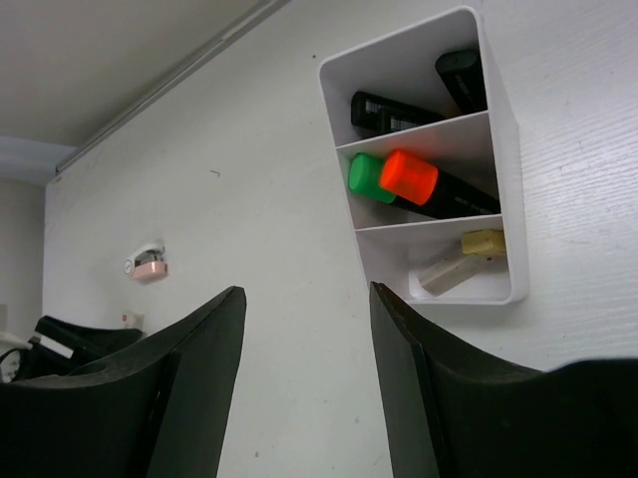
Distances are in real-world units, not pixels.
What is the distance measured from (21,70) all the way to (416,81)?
61.5 cm

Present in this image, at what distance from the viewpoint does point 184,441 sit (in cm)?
8.3

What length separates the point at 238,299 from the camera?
13.5 centimetres

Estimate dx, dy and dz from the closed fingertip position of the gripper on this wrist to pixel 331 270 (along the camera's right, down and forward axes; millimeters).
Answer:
(15, 8, 227)

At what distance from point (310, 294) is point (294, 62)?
10.14 inches

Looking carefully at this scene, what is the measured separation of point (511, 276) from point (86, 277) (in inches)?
26.05

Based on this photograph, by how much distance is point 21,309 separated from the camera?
30.01 inches

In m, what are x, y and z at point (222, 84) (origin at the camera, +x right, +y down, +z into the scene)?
(-0.127, -0.204, 0.506)

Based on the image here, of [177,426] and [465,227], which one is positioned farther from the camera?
[465,227]

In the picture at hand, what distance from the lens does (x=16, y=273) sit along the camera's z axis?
0.77 m

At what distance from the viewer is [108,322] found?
0.59 metres

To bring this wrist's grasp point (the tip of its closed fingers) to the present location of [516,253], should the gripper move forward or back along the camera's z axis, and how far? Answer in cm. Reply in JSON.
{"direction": "forward", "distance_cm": 8.3}

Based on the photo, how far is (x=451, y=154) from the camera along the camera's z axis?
0.821ft

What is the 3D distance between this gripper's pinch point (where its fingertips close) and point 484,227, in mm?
142

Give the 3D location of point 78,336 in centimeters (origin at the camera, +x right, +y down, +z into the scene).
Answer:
(-28.0, 10.9, 45.1)

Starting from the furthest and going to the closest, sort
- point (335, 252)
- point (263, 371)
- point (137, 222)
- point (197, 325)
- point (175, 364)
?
1. point (137, 222)
2. point (263, 371)
3. point (335, 252)
4. point (197, 325)
5. point (175, 364)

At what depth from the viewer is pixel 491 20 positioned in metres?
0.32

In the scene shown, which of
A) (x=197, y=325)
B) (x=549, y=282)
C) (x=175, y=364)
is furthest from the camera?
(x=549, y=282)

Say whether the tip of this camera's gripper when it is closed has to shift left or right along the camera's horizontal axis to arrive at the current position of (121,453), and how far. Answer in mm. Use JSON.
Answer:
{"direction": "left", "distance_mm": 26}

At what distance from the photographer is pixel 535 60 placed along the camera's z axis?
295 millimetres

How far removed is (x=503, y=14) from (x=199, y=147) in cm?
37.2

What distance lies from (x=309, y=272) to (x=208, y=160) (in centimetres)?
21.8

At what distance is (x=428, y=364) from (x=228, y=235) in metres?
0.41

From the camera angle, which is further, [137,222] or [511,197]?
[137,222]

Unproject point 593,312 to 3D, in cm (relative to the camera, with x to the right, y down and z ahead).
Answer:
(17.9, 4.6, 25.6)

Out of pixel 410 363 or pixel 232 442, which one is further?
pixel 232 442

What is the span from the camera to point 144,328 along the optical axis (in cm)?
53.9
